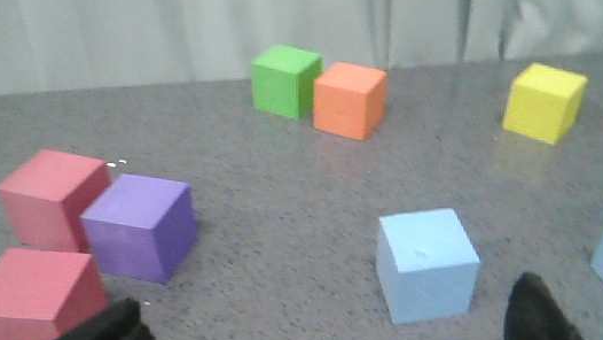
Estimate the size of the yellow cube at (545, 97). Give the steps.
Real size ≈ 8.1 cm
Edge pixels: (533, 138), (554, 68)
Apparent size = √((554 - 533)² + (138 - 68)²) = 73 px
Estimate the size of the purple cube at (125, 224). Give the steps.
Real size ≈ 9.6 cm
Edge pixels: (81, 217), (196, 236)
Apparent size = √((196 - 81)² + (236 - 217)²) = 117 px
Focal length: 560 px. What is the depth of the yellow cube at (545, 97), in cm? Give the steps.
Distance from the camera = focal length × real size / apparent size = 560 × 8.1 / 73 = 62.1 cm
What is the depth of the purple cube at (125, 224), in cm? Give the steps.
Distance from the camera = focal length × real size / apparent size = 560 × 9.6 / 117 = 45.9 cm
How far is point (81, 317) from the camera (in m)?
0.393
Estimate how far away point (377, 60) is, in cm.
76.8
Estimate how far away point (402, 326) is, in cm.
42.9
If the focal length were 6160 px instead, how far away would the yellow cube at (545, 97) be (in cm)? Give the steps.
Distance from the camera = focal length × real size / apparent size = 6160 × 8.1 / 73 = 683.5 cm
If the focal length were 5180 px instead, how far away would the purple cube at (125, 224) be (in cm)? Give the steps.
Distance from the camera = focal length × real size / apparent size = 5180 × 9.6 / 117 = 425.0 cm
